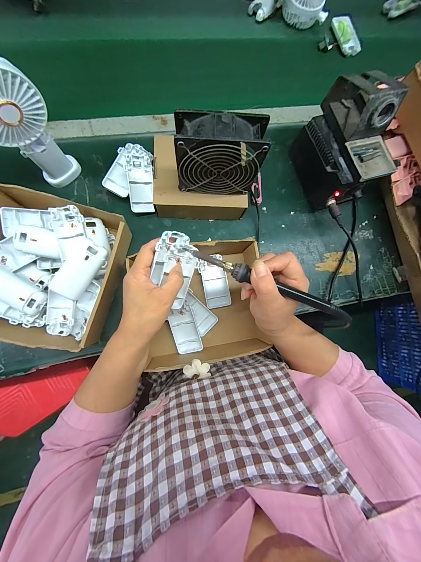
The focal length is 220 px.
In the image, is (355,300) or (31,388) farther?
(31,388)

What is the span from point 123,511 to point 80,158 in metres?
0.504

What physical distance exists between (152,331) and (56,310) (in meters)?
0.196

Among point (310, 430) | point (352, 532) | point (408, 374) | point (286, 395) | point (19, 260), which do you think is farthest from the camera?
point (408, 374)

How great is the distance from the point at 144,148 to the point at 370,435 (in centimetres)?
52.8

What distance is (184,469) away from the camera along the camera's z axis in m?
0.199

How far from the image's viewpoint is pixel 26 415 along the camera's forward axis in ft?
2.002

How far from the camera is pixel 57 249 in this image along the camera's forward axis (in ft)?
1.094

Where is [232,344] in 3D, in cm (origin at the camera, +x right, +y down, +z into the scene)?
(3.9, 11.1, 38.6)

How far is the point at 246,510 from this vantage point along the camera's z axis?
16.7cm

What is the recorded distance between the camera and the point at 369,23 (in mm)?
557

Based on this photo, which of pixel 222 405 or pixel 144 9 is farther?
pixel 144 9

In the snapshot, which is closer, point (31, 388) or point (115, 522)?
point (115, 522)

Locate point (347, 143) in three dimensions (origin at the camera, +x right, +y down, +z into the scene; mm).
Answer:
(227, -227, 362)

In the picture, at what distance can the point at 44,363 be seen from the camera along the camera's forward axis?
0.362m

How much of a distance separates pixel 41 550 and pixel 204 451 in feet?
0.469

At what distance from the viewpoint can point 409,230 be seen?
469mm

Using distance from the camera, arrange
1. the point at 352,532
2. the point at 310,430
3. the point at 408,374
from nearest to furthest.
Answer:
the point at 352,532
the point at 310,430
the point at 408,374

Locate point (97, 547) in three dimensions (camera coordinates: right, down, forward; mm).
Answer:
(-83, 196, 161)

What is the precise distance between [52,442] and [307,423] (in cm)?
32.8

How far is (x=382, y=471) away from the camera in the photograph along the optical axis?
0.185 meters

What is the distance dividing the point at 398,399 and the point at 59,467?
0.442 meters

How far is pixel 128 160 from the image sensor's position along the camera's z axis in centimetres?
37.5
